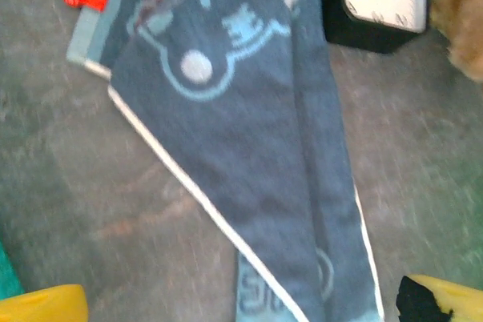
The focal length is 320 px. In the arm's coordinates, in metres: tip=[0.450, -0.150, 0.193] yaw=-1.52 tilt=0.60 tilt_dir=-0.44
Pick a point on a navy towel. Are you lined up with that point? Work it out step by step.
Navy towel: pixel (256, 142)
Spot straight below the gripper: (177, 232)
Gap right in the picture ≈ 0.070 m
Gap up in the picture ≈ 0.078 m
Picture right, in the arm's axes = (cos(yaw), sin(yaw)) = (cos(-1.52), sin(-1.52)) = (0.051, -0.999)
Picture up, in the arm's axes = (-sin(yaw), cos(yaw)) = (0.999, 0.051)
Move = gap right × picture right + gap up × picture up = 0.070 × (0.051, -0.999) + 0.078 × (0.999, 0.051) = (0.081, -0.066) m
Target = tip + move = (0.450, -0.150) + (0.081, -0.066) = (0.531, -0.216) m
Length of the move = √(0.081² + (-0.066)²) = 0.104 m
Lined up (within 0.02 m)? 0.104 ≥ 0.02, so no
